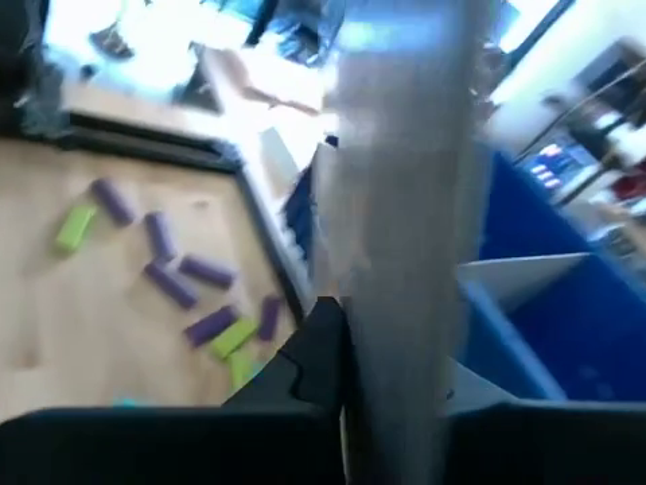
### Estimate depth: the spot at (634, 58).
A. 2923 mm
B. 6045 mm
A.

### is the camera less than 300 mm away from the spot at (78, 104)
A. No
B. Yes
A.

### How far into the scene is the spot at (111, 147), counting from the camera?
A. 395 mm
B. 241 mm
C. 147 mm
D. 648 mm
D.

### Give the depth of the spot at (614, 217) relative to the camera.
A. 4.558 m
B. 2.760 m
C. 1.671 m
B.

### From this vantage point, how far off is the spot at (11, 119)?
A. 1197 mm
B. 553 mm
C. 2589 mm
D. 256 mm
B.

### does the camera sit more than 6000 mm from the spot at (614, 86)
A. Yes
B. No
B.

